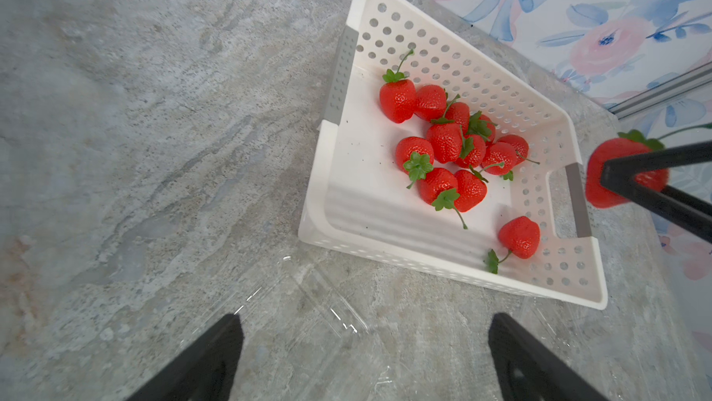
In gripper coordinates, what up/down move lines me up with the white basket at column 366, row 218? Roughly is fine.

down by 2 in

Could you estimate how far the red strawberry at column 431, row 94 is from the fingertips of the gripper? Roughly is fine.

10 in

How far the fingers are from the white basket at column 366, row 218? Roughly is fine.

6 in

